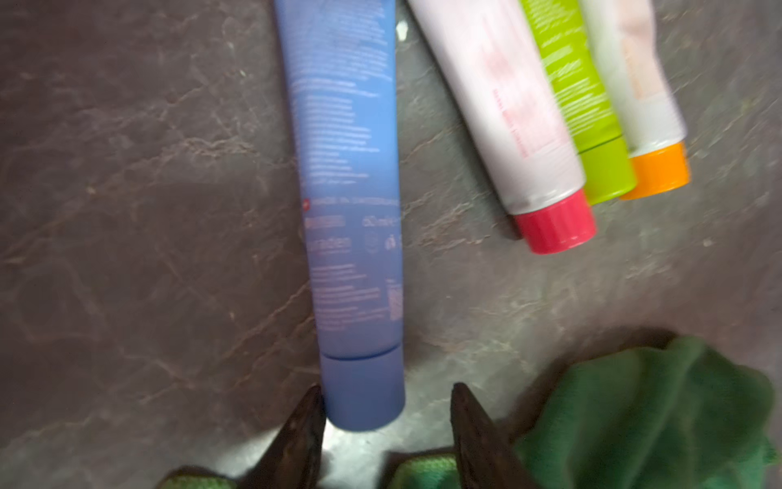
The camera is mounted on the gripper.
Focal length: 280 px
For alignment with the toothpaste tube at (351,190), is a rightward move of the end effector required? Yes or no?
Answer: No.
tcp to the orange cap at (658,171) along the approach axis, how far
Answer: About 66 millimetres.
The red cap at (557,223): offset from the fingertips, in the hand frame?
Answer: Right 67 millimetres; up 45 millimetres; forward 39 millimetres.
Suppose you drive the end effector forward by 41 millimetres. Would you still come up short of the toothpaste tube? Yes or no?
Answer: No.
Operator check: the orange cap at (658,171) left or right of TCP?
Answer: Right.
Gripper vs the toothpaste tube in the camera picture: move up or move down to point straight at it?
Answer: Up.
From the hand camera, give the orange cap at (658,171)'s vertical offset from the gripper centerline.
Answer: Up 58 millimetres.
